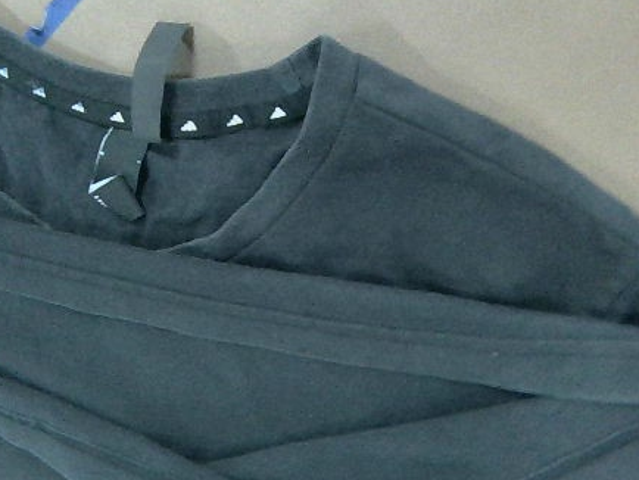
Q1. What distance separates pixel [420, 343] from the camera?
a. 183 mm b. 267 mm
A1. b

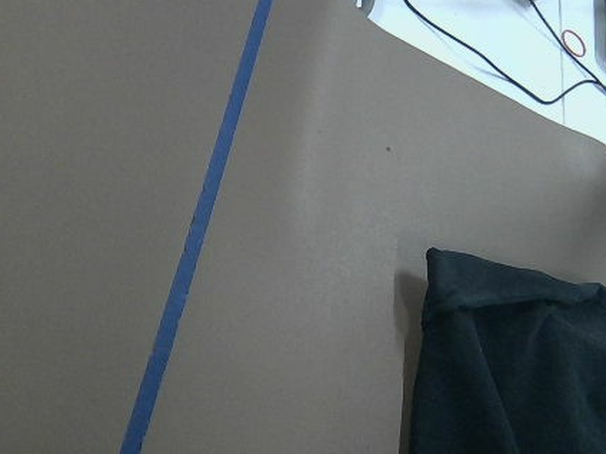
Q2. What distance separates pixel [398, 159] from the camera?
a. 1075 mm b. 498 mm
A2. b

